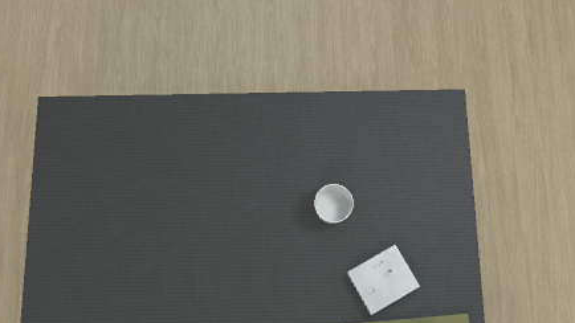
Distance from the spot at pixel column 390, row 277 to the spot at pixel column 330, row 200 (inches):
8.5
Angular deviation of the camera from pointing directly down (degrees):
13
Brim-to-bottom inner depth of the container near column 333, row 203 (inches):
2.0
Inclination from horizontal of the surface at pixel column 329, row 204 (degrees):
0
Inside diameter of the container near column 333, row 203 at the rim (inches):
3.2
